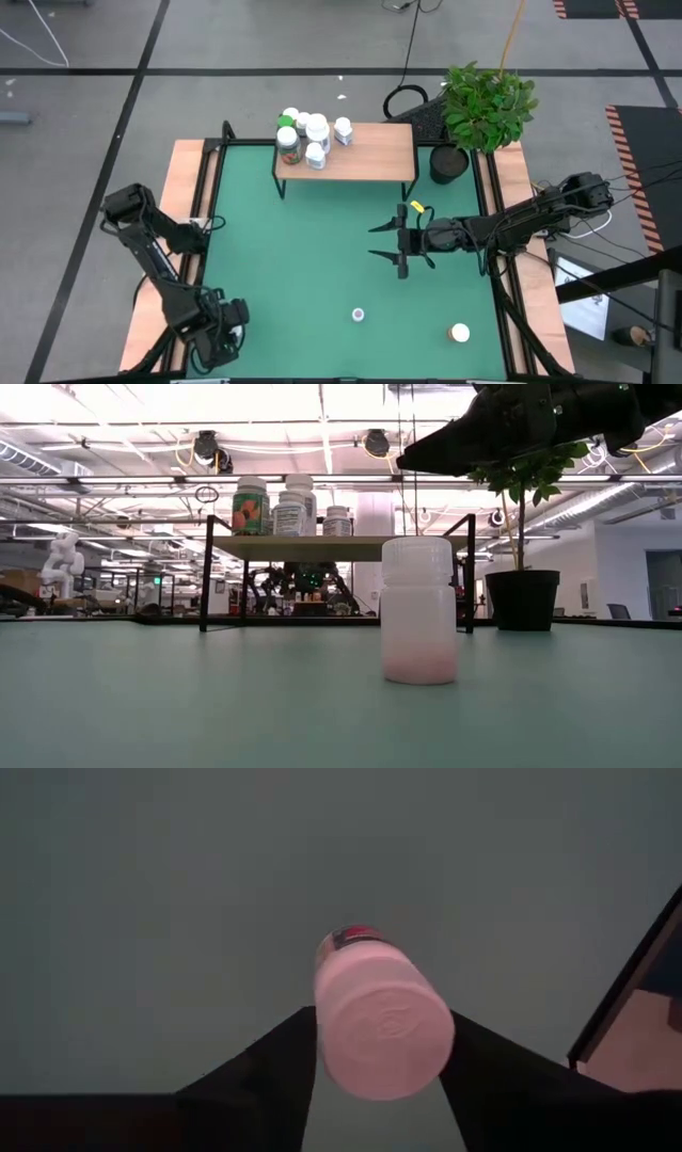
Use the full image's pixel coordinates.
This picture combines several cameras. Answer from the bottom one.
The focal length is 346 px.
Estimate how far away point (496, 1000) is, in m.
0.158
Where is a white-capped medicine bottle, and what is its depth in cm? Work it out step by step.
Pixel: (384, 1034)
Opposite edges: (317, 1018), (448, 1007)
Size in pixels = sqrt((448 - 317)^2 + (1018 - 1007)^2) = 131 px
Actual size: about 3.2 cm
Distance from the camera = focal length * actual size / size in pixels = 346 * 3.2 / 131 = 8.5 cm
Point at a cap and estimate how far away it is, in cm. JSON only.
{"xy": [426, 999], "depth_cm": 8.3}
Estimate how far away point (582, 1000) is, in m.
0.166
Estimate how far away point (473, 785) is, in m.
0.129
